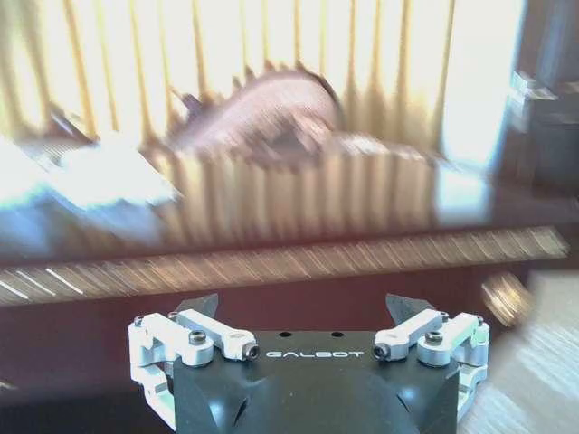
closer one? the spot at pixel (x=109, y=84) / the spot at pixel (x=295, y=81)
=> The spot at pixel (x=295, y=81), I think.
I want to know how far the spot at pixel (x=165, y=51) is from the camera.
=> 2.37 m from the camera.
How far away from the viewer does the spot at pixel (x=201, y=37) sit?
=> Close to 2.34 m.
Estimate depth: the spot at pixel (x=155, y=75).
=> About 2.42 m.
